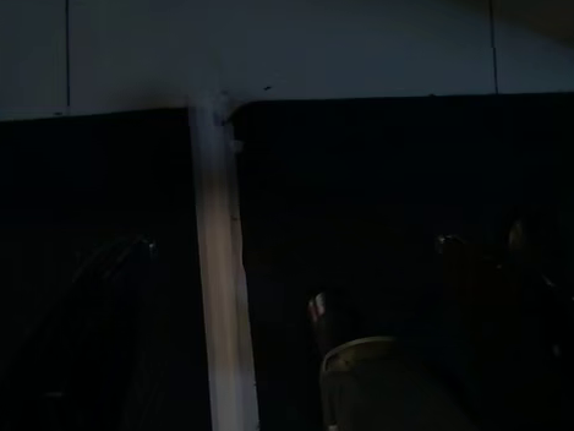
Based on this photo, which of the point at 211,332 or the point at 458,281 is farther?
the point at 211,332

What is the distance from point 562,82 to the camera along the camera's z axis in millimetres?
667

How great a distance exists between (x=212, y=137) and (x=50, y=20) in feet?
0.962

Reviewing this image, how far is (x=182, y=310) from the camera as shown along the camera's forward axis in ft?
2.179

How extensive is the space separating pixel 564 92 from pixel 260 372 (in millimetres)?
548

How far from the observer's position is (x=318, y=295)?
2.175 feet

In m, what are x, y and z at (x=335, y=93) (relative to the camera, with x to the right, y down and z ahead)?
(0.065, -0.164, 0.660)

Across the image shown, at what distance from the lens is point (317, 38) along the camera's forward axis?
66.1cm

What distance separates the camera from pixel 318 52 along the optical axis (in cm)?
66.1

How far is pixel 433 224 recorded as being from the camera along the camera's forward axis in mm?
660

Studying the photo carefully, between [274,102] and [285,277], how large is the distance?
234mm

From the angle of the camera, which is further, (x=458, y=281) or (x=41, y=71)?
(x=41, y=71)

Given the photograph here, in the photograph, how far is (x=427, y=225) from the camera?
0.660 meters

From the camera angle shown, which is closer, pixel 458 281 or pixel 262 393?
pixel 458 281

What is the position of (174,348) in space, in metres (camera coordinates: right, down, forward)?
(-0.151, 0.177, 0.666)

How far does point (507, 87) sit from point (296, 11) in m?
0.299

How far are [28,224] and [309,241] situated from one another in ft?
1.264

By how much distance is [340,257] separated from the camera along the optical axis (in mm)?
661

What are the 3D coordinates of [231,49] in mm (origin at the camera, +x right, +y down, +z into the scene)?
(-75, -228, 661)

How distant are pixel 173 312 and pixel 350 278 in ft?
0.788

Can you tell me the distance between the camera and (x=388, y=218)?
0.659 metres
